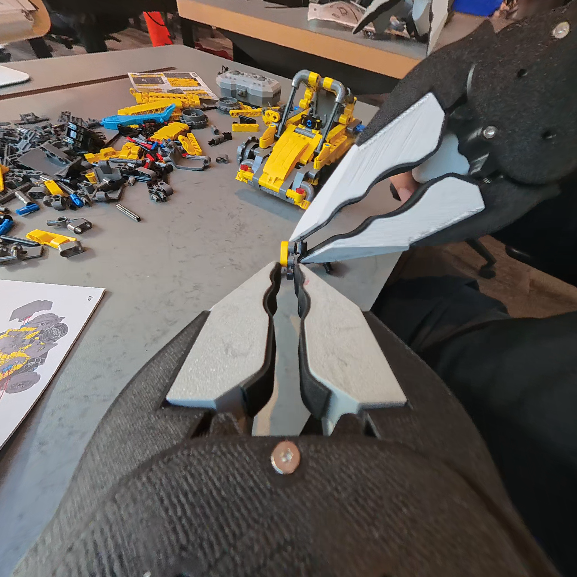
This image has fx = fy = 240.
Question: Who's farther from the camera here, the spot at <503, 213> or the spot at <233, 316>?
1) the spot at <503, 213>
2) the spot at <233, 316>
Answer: 1

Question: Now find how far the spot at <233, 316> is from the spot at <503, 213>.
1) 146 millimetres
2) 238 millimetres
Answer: 1

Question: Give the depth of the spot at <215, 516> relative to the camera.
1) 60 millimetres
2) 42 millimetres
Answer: 2

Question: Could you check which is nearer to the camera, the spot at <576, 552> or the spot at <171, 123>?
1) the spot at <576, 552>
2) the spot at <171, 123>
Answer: 1

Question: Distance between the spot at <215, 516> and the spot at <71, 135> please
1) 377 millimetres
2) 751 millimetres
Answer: 1

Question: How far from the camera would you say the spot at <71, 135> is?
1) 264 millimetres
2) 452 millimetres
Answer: 1

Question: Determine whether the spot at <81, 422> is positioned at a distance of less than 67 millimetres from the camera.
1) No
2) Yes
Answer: 1

